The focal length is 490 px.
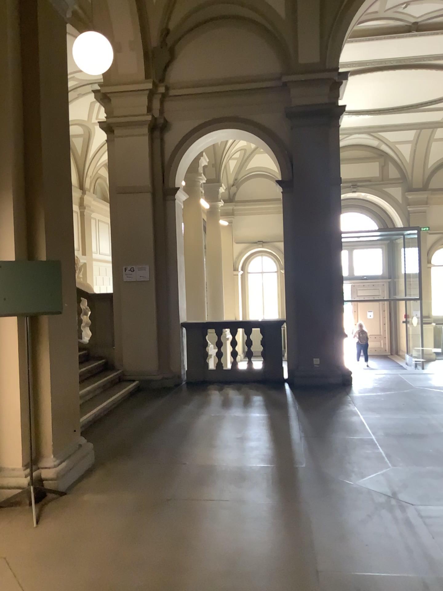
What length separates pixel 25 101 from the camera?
3.83 meters

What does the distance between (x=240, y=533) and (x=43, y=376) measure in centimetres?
185

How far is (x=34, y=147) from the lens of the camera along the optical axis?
3.88 metres

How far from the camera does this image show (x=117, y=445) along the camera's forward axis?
478 cm

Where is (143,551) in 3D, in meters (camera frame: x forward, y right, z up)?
(2.90, -0.46, -1.55)

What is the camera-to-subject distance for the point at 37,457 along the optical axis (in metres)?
3.81

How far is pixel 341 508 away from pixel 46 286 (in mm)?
2629

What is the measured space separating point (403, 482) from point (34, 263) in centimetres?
326

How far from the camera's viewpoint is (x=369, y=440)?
468cm

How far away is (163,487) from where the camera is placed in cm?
381

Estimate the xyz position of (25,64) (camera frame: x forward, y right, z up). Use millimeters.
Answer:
(3828, -1523, 1750)

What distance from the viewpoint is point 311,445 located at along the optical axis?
4617 mm

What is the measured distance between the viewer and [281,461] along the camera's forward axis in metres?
4.25

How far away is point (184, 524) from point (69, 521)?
0.78 m

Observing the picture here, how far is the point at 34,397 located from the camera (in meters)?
3.76

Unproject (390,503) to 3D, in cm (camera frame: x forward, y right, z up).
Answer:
(343, 119, -150)
